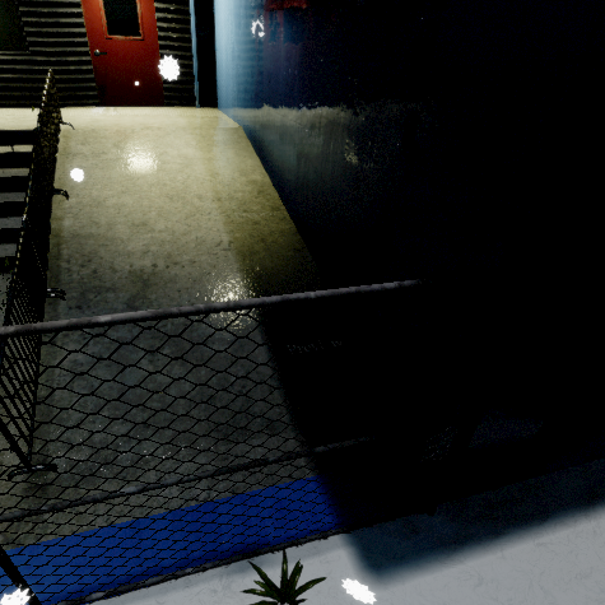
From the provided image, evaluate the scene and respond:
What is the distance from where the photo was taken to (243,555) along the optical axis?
103 inches

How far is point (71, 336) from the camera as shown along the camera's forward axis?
4050 millimetres

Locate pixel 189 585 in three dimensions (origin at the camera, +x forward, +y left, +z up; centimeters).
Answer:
(249, 76, -188)

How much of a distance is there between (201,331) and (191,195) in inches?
112

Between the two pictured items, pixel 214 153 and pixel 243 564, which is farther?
pixel 214 153

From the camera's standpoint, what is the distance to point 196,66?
32.2ft

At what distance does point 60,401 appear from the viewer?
3.50 metres

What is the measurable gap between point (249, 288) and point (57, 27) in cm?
805

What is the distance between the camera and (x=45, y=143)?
17.8ft

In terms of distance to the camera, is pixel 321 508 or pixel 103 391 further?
pixel 103 391

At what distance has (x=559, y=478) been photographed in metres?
3.58

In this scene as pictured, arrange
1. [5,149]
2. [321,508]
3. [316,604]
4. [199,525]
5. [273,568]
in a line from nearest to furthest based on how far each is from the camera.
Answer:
[316,604] < [273,568] < [199,525] < [321,508] < [5,149]

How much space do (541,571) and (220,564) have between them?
2249mm

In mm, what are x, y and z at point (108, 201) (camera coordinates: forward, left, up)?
(5894, 2856, 1451)

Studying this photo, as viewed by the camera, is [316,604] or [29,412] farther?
[29,412]

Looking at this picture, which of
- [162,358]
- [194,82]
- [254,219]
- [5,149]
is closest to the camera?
[162,358]

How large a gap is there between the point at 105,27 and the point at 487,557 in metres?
11.4

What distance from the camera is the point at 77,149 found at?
6845 mm

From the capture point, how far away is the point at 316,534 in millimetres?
2821

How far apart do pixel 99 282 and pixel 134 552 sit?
3.12 metres

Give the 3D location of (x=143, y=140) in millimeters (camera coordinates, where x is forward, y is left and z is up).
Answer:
(7414, 2905, 2881)

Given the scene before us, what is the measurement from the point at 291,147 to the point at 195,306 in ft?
16.2

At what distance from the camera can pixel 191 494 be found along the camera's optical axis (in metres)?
3.04
